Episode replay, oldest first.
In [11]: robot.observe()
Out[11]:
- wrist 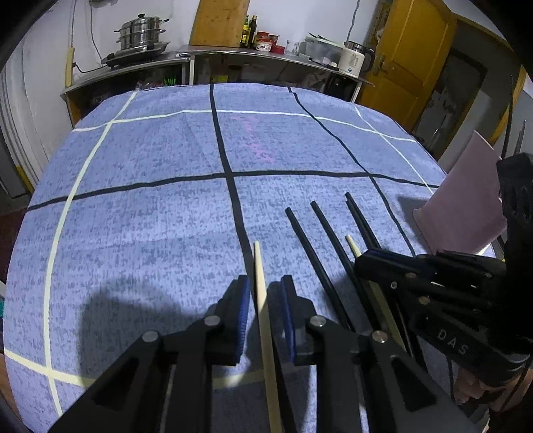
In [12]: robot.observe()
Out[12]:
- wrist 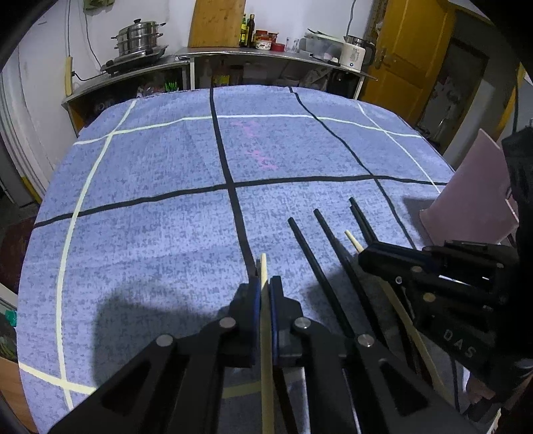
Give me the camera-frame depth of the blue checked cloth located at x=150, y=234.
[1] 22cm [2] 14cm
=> [2] 14cm
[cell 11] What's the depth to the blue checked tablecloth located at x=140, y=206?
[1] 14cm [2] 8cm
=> [1] 14cm
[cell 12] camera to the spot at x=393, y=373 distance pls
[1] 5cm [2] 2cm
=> [1] 5cm
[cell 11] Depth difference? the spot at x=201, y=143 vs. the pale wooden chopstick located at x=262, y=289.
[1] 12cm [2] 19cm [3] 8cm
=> [3] 8cm
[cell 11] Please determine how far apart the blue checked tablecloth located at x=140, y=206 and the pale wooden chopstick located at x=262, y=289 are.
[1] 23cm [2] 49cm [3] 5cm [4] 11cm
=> [4] 11cm
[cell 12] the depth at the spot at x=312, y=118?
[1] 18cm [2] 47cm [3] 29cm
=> [3] 29cm
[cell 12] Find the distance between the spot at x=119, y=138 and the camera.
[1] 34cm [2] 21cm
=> [2] 21cm
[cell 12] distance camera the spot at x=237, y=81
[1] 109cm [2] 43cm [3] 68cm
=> [1] 109cm
